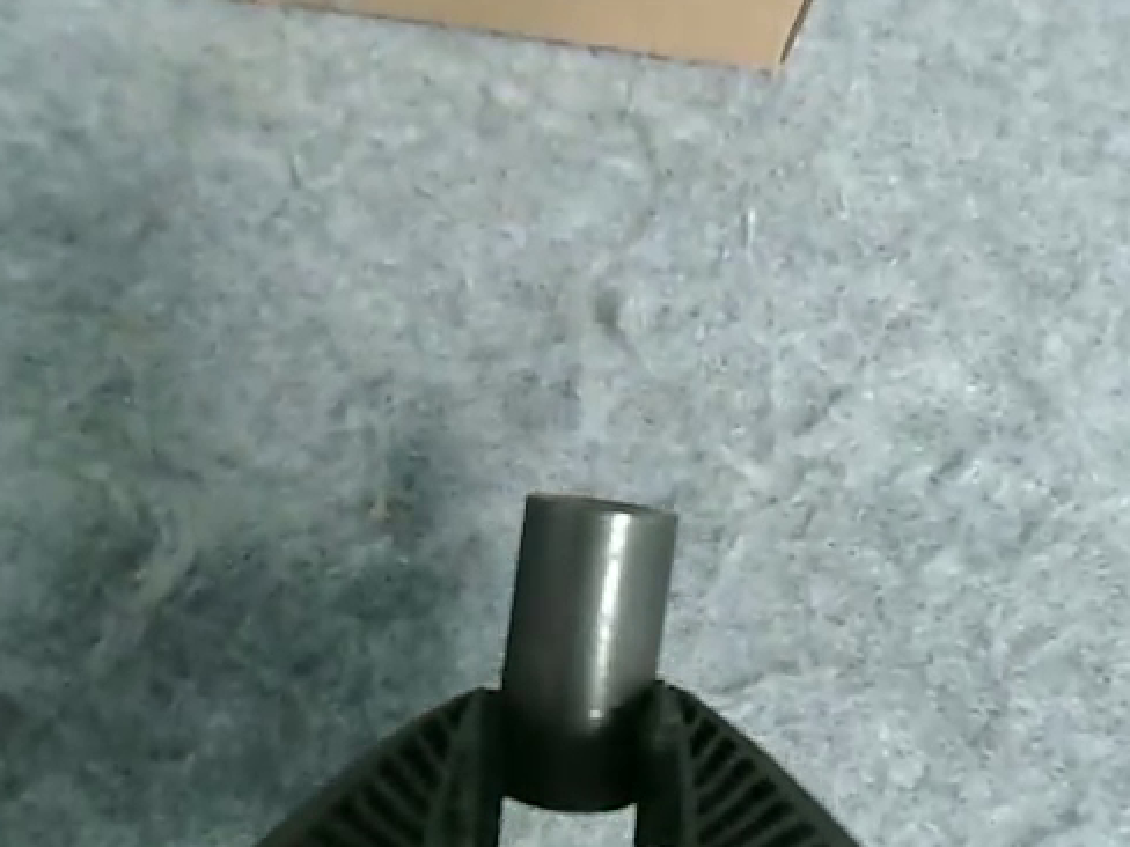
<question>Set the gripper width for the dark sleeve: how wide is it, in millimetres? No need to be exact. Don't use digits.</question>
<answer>nineteen millimetres</answer>
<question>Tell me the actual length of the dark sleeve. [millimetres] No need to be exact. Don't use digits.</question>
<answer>thirty-seven millimetres</answer>
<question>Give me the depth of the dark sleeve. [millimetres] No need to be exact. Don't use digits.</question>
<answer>one hundred twenty-three millimetres</answer>
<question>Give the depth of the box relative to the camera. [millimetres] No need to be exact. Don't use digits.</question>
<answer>two hundred twelve millimetres</answer>
